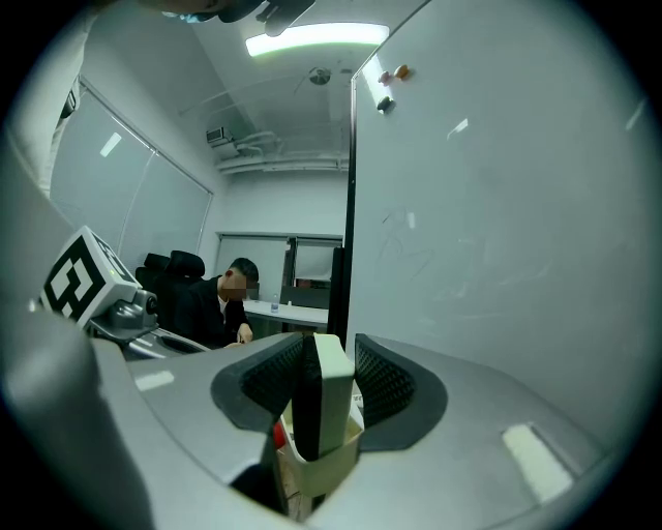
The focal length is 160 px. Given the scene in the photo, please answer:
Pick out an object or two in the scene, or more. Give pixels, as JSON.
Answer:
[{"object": "small cream whiteboard box", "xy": [319, 473]}]

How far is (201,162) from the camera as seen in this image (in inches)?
68.22

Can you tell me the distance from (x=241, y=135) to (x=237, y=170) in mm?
610

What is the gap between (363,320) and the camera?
0.618 ft

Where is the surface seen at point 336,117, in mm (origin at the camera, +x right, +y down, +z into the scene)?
(80, -2074, 1801)

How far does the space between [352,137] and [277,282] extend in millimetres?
2242

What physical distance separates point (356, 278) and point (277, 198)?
97.52 inches

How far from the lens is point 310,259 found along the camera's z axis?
2.380 metres

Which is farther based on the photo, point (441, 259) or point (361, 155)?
point (361, 155)

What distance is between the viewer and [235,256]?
2.363 m

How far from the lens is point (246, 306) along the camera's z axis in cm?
150.8

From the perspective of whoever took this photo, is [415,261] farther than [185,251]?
No

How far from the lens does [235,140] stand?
191.3 centimetres

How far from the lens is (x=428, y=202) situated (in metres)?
0.126

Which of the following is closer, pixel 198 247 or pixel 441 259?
pixel 441 259

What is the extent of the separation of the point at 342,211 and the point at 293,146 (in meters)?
1.423

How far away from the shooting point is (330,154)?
1.928m

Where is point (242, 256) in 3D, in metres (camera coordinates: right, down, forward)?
(-1.444, -0.072, 2.354)
